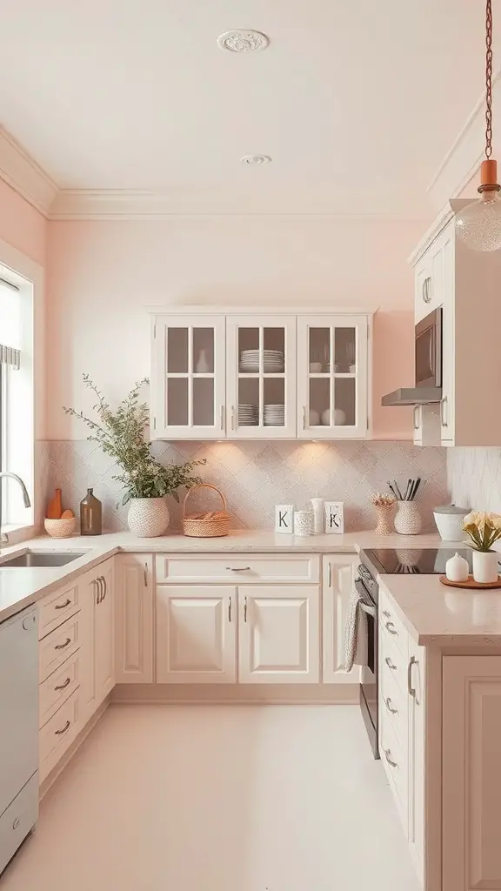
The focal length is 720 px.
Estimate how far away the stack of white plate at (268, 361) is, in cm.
418.4
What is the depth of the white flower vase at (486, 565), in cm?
260.5
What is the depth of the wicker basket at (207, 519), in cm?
416.4
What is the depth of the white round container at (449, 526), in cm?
395.7
